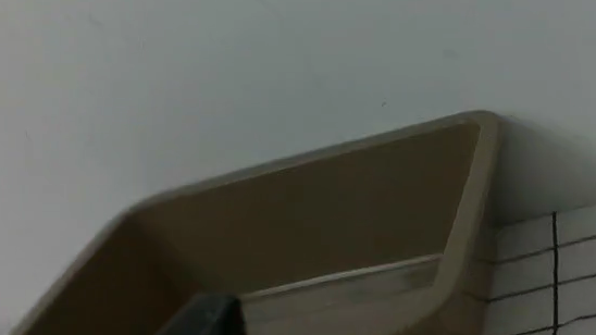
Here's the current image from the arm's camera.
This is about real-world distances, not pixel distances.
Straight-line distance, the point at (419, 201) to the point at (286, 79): 123 millimetres.
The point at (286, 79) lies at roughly 675 millimetres from the camera.
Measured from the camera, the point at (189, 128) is 720 millimetres away.
